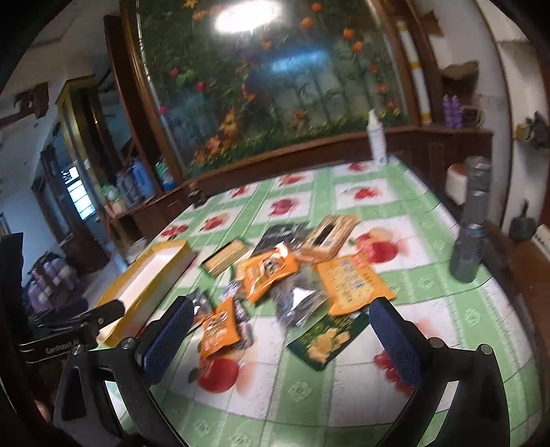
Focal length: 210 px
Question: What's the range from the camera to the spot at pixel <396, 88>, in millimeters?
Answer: 980 mm

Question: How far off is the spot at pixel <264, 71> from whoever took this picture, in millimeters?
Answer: 1063 mm

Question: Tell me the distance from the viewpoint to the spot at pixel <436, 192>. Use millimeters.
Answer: 354 mm

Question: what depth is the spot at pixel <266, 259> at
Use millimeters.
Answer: 308 mm

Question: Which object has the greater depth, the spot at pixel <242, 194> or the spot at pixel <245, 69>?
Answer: The spot at pixel <245, 69>

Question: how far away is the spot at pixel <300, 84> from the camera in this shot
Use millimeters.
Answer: 1106 mm

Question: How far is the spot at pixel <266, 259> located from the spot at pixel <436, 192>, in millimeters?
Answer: 378 mm

